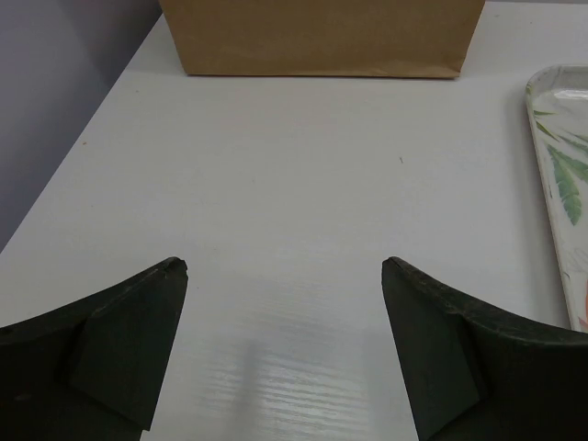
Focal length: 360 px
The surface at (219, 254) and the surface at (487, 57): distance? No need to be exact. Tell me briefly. Straight-line distance, the surface at (219, 254) to the surface at (487, 57): 31cm.
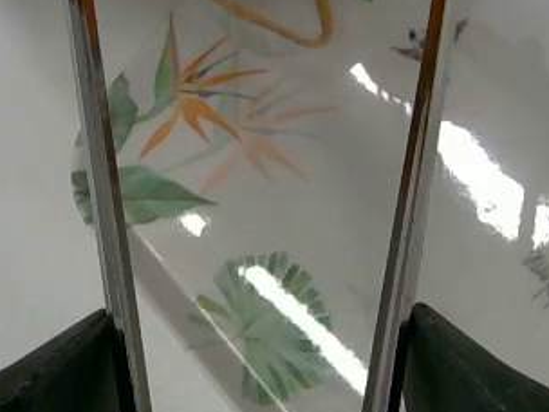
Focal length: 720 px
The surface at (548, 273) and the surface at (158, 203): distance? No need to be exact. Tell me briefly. Straight-line distance, the surface at (548, 273) to the surface at (158, 203): 19cm.
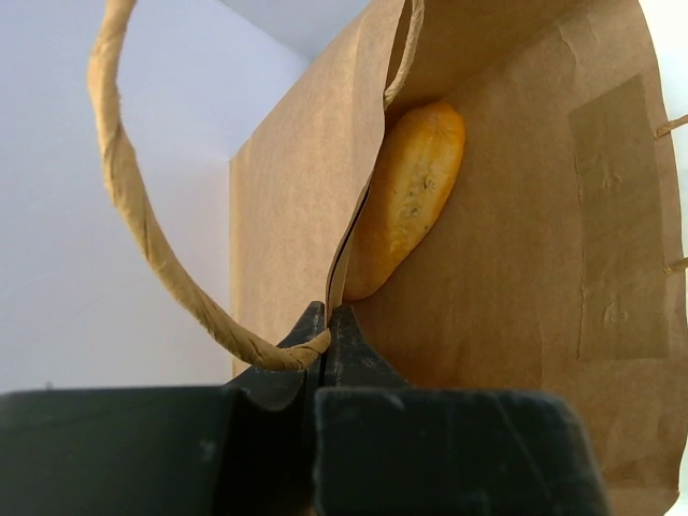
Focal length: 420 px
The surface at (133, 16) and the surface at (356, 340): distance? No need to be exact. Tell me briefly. Straight-line distance, the surface at (133, 16) to the surface at (356, 340): 39cm.
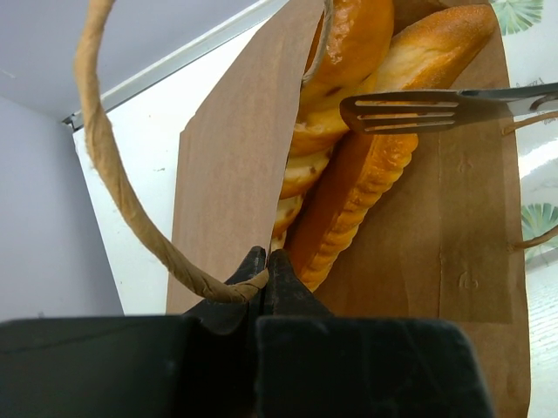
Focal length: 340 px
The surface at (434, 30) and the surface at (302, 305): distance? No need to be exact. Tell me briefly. Straight-line distance, the surface at (434, 30) to the surface at (302, 305): 20cm.
